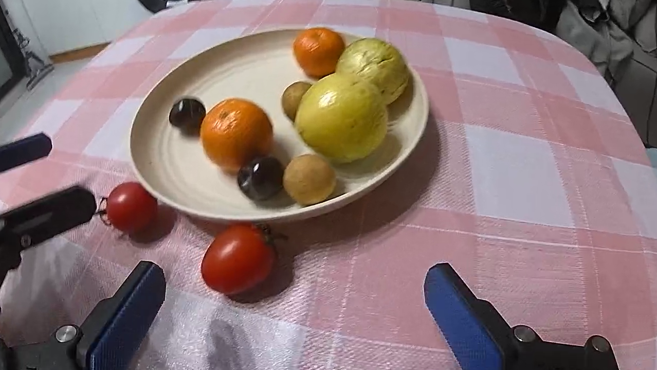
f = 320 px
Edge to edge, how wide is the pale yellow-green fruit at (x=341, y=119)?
4.6 cm
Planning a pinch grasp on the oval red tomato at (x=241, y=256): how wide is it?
3.4 cm
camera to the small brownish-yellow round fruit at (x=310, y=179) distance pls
14.8 cm
